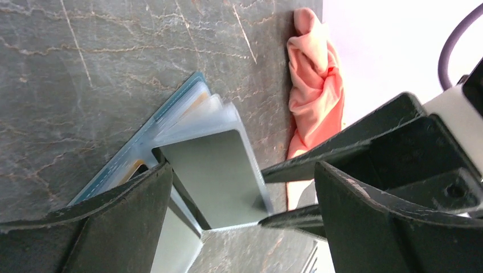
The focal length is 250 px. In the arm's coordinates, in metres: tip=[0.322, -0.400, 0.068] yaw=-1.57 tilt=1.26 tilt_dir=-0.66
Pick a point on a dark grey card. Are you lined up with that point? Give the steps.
Dark grey card: pixel (213, 187)
Going straight down, the gripper lands at: (234, 167)
Error right in the image ≈ 0.001 m
Error up in the image ≈ -0.015 m
Image right, in the arm's axes = (cos(yaw), sin(yaw)) = (cos(-1.57), sin(-1.57)) = (0.001, -1.000)
Image up, in the arm's axes = (-sin(yaw), cos(yaw)) = (1.000, 0.001)
Move = error right · image right + error up · image up = 0.001 · (0.001, -1.000) + (-0.015) · (1.000, 0.001) = (-0.015, -0.001) m
New position = tip + move = (0.322, -0.400) + (-0.015, -0.001) = (0.307, -0.401) m
Length of the move = √((-0.015)² + (-0.001)²) = 0.015 m
Lined up (within 0.02 m)? 0.015 < 0.02, so yes
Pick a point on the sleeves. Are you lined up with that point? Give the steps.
Sleeves: pixel (194, 108)
Going straight down, the gripper lands at: (234, 167)
Error right in the image ≈ 0.001 m
Error up in the image ≈ 0.038 m
Image right, in the arm's axes = (cos(yaw), sin(yaw)) = (cos(-1.57), sin(-1.57)) = (0.001, -1.000)
Image up, in the arm's axes = (-sin(yaw), cos(yaw)) = (1.000, 0.001)
Move = error right · image right + error up · image up = 0.001 · (0.001, -1.000) + 0.038 · (1.000, 0.001) = (0.038, -0.001) m
New position = tip + move = (0.322, -0.400) + (0.038, -0.001) = (0.360, -0.401) m
Length of the move = √(0.038² + (-0.001)²) = 0.038 m
Lined up (within 0.02 m)? 0.038 ≥ 0.02, so no
